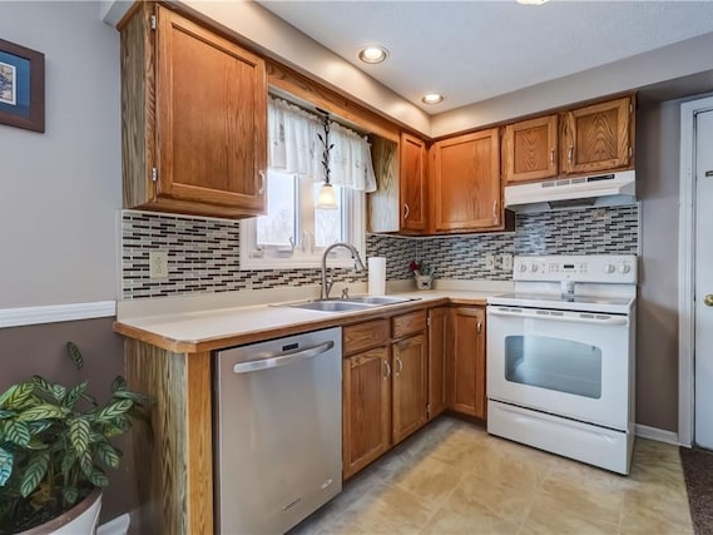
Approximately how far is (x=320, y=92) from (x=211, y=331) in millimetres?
1471

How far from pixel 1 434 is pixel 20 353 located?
19.3 inches

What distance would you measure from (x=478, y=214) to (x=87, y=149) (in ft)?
7.77

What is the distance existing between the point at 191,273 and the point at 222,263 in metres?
0.18

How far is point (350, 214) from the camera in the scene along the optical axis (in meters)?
2.84

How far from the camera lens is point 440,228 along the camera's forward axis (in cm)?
297

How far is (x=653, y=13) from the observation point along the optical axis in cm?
171

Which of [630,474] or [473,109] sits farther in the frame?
[473,109]

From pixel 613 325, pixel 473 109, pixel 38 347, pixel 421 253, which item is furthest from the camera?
pixel 421 253

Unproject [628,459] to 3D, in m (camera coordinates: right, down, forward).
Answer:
(1.46, 1.03, 1.96)

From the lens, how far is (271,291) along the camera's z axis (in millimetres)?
2194

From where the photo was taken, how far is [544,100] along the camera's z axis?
239 cm

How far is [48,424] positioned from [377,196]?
231cm

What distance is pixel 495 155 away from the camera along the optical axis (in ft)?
8.83

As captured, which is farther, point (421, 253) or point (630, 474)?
point (421, 253)

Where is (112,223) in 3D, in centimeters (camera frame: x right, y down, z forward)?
(-104, -19, 160)

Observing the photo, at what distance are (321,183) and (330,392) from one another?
1457 millimetres

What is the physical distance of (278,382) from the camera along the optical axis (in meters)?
1.46

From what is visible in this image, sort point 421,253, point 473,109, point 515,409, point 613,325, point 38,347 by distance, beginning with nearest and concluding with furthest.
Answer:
point 38,347 → point 613,325 → point 515,409 → point 473,109 → point 421,253

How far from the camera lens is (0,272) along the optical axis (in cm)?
133

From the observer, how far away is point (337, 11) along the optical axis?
1.72 meters

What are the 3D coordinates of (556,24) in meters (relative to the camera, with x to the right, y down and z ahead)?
(0.99, -1.20, 1.80)

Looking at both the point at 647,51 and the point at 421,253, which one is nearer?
the point at 647,51
